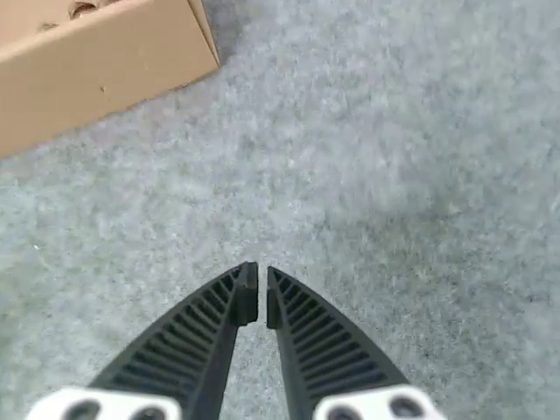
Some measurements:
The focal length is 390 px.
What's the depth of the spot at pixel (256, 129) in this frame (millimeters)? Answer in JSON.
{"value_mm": 234}
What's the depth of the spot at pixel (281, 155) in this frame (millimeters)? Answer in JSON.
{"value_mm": 227}
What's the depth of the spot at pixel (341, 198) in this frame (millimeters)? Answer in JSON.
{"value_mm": 215}
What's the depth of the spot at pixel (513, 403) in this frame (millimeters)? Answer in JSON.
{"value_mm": 177}
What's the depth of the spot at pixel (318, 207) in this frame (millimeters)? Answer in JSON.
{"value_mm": 216}
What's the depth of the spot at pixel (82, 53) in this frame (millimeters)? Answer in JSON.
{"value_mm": 203}
